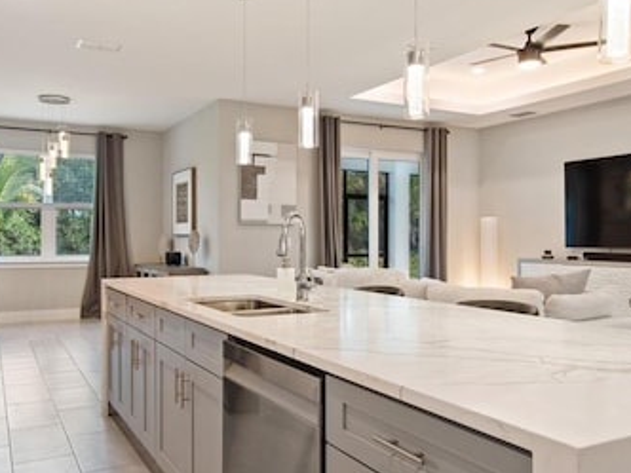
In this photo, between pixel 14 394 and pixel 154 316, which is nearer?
pixel 154 316

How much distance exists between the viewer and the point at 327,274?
17.0 feet

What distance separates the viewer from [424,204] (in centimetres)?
781

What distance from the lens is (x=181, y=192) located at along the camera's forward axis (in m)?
7.23

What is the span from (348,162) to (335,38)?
3.14 m

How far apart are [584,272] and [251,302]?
3.25 m

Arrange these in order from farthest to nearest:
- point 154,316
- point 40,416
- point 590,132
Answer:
1. point 590,132
2. point 40,416
3. point 154,316

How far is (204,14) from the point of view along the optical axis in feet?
12.6

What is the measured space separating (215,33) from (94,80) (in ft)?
6.12

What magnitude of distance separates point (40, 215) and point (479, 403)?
25.2ft

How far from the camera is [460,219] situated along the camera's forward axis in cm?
819

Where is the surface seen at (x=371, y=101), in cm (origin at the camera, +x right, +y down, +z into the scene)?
(62, -154, 650)

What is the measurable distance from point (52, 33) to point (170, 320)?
2.79 metres

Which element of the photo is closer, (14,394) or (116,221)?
(14,394)

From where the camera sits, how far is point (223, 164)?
6.26 meters

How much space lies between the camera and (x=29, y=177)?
7.46 m

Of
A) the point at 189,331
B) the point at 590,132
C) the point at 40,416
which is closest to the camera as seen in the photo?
the point at 189,331

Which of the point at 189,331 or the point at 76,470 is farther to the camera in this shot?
the point at 76,470

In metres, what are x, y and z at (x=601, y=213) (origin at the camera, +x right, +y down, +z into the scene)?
(3.14, -0.26, 6.53)

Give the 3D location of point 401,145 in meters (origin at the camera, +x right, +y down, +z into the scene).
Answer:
(1.14, -1.23, 7.75)

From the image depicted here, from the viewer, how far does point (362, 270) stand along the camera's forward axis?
5.35 m

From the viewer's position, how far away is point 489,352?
150cm

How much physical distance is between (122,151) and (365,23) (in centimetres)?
478
